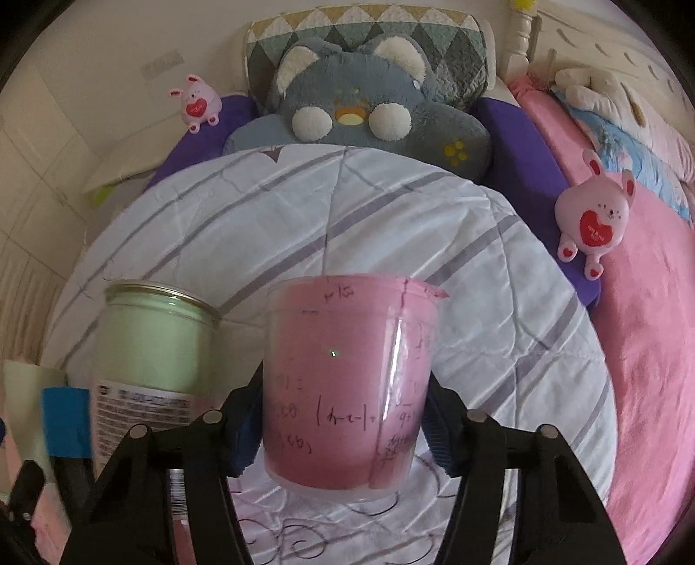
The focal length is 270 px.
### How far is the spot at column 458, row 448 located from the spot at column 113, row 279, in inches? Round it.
10 in

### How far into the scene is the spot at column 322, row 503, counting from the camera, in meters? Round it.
0.10 m

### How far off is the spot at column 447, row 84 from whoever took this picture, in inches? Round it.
18 in

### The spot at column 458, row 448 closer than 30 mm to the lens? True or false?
false

